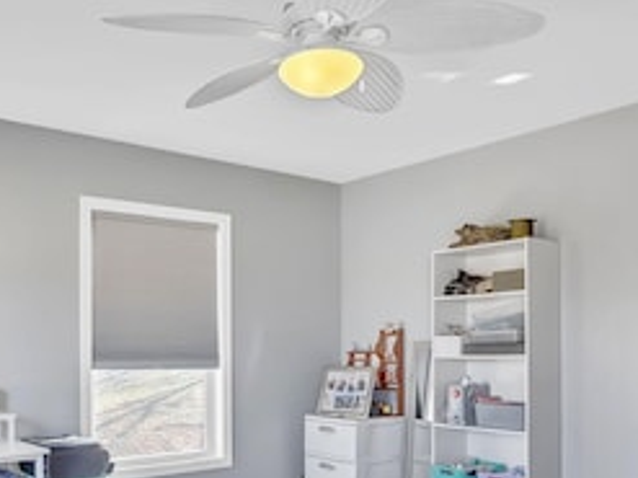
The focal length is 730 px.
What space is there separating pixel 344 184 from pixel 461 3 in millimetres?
3574

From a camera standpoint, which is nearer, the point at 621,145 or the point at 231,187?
the point at 621,145

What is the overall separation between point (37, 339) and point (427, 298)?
8.13ft

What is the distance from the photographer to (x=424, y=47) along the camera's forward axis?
2.38 meters

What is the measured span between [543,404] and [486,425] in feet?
1.20

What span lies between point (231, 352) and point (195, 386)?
329mm

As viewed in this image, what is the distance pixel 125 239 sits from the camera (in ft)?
14.6

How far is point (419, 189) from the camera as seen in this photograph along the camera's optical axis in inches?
199

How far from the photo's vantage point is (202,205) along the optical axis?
15.8 feet

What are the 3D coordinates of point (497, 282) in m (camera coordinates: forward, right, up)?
(4.30, 1.03, -0.28)

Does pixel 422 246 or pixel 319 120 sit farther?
pixel 422 246

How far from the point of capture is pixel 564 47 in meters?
3.21

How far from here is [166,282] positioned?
4579mm

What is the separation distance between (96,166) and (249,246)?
1.17 metres

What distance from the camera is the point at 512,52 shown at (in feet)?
10.7

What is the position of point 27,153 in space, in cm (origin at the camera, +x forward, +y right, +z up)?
(409, -163, 45)

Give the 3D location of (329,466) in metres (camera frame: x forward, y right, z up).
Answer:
(4.75, 0.07, -1.54)

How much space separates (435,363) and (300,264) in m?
1.27

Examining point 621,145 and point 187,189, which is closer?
point 621,145

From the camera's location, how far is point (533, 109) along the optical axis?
4020 mm

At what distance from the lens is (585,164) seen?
4176 millimetres
